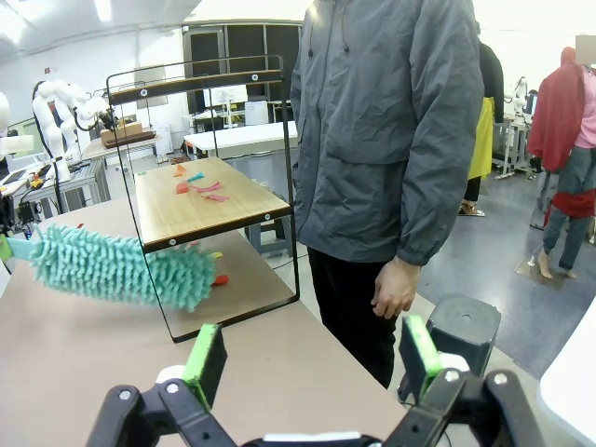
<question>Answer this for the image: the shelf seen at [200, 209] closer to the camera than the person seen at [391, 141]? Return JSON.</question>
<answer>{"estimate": true}</answer>
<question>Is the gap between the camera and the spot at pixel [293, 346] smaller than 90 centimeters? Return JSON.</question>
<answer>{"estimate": true}</answer>
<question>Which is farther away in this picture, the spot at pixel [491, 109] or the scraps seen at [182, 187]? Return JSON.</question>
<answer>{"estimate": "spot at pixel [491, 109]"}</answer>
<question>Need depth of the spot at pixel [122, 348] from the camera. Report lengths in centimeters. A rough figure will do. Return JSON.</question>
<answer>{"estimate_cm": 43}</answer>
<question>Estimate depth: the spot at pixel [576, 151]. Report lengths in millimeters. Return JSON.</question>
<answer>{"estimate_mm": 1416}</answer>
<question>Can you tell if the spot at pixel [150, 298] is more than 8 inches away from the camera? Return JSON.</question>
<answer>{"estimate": true}</answer>
